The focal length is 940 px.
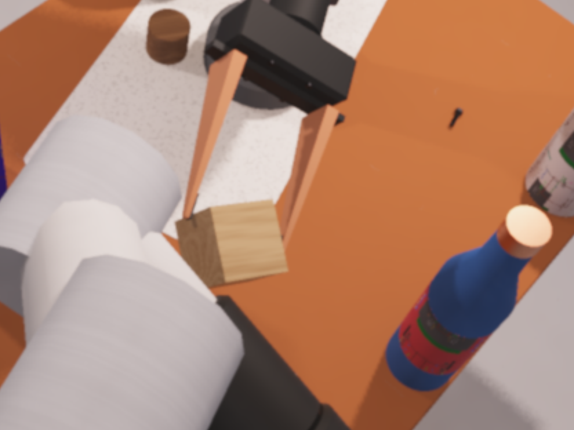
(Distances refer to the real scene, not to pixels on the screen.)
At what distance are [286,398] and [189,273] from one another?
2.94 inches

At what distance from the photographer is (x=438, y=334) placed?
712 mm

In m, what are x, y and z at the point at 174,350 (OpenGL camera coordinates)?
(-0.039, -0.047, -0.323)

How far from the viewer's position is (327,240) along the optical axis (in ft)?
2.807

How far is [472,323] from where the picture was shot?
680mm

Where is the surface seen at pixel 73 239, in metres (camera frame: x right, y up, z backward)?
(-0.088, -0.010, -0.386)

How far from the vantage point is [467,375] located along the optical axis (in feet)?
4.921

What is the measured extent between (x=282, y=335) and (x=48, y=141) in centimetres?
39.7

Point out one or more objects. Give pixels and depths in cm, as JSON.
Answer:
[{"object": "bottle", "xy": [465, 303], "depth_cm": 67.3}]

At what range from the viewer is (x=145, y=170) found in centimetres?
43.6

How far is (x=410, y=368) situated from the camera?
2.532 feet

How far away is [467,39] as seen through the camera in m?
1.014

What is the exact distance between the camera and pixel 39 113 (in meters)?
0.867
